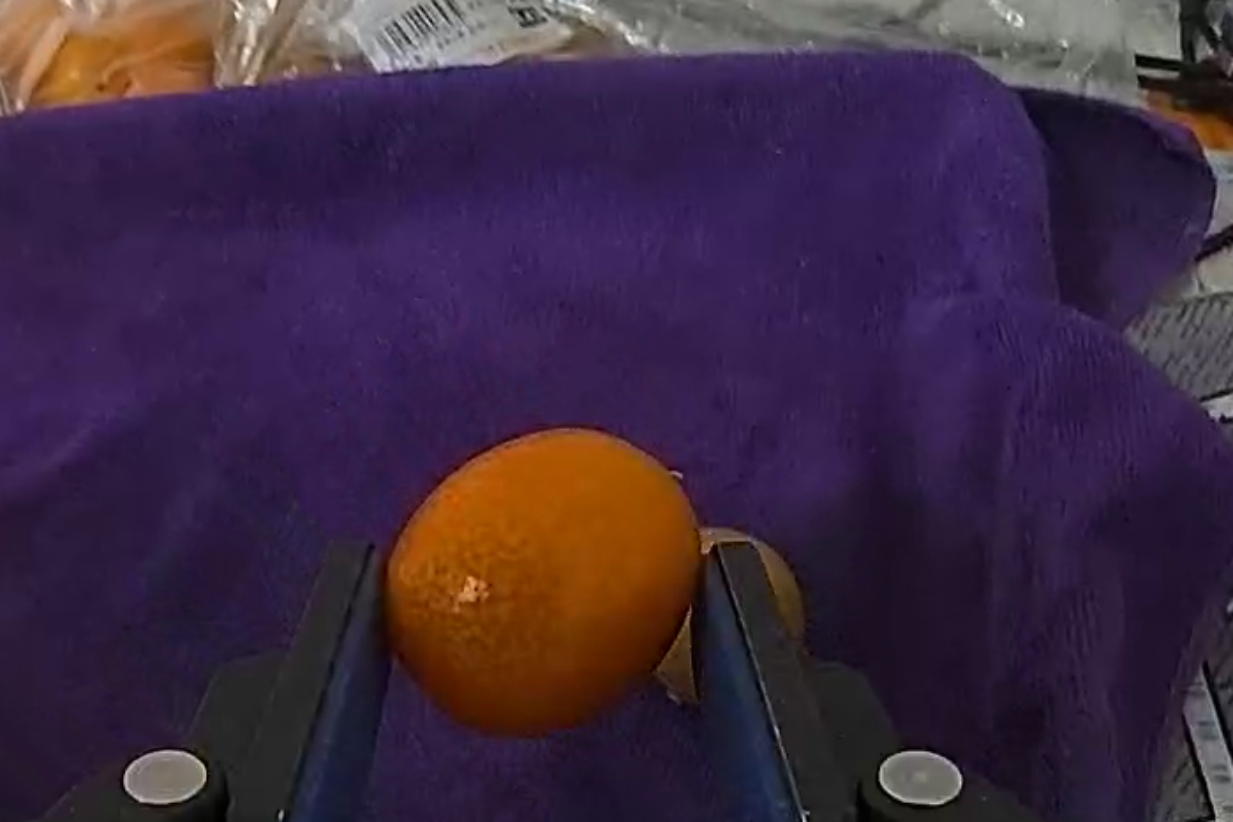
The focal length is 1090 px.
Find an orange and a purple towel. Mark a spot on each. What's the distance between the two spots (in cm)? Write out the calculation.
Orange: pixel (535, 588), depth: about 10.3 cm
Purple towel: pixel (113, 357), depth: about 24.8 cm
Offset across the image: about 10.4 cm
Depth offset = 24.8 - 10.3 = 14.5 cm
Straight-line distance = sqrt(offset across the image^2 + depth offset^2) = sqrt(10.4^2 + 14.5^2) = 17.8 cm
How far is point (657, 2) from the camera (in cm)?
26.7
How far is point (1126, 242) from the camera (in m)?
0.207
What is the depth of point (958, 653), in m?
0.150
